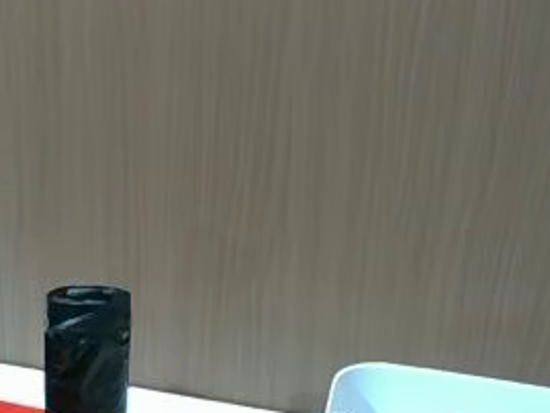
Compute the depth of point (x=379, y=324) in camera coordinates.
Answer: around 0.599 m
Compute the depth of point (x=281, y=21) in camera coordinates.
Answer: around 0.540 m
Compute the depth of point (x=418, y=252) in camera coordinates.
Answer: around 0.578 m
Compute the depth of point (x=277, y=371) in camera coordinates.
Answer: around 0.622 m
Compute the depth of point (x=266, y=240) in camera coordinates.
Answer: around 0.591 m
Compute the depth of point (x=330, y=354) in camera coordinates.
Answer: around 0.612 m
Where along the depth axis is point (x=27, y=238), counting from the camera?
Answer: around 0.615 m
